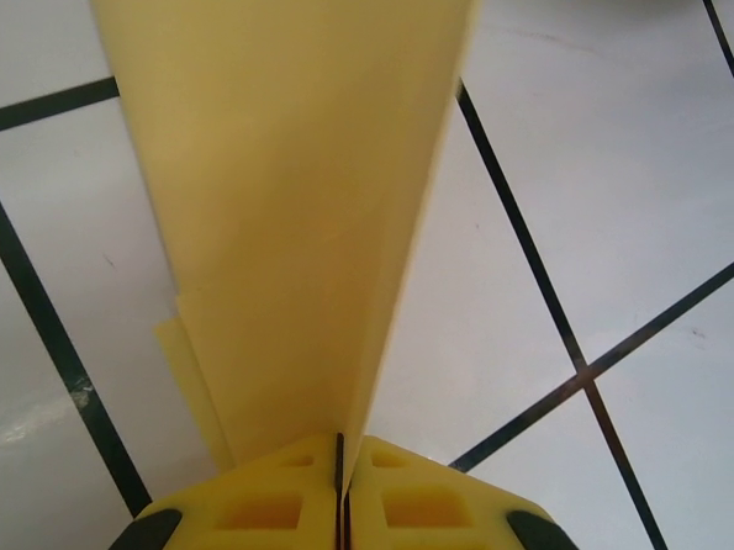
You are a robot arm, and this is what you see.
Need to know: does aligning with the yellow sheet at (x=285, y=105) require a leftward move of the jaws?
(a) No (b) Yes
(b)
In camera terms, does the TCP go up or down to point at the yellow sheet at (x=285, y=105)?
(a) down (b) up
(b)
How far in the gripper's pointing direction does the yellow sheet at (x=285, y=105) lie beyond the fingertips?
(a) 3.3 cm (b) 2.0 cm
(a)
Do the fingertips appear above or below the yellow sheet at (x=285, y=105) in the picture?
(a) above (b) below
(b)
